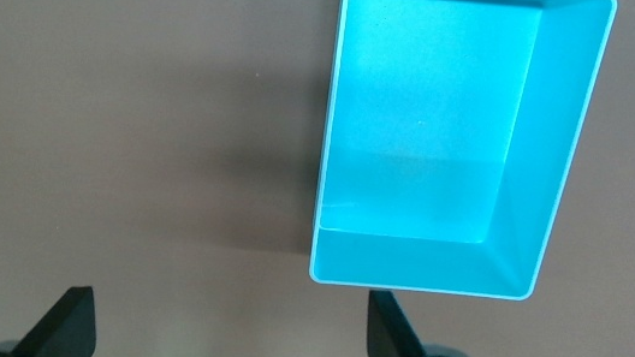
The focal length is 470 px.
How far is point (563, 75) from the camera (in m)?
0.462
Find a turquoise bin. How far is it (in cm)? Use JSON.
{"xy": [455, 138], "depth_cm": 55.1}
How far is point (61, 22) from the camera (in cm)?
52.9
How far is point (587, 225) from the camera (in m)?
0.577
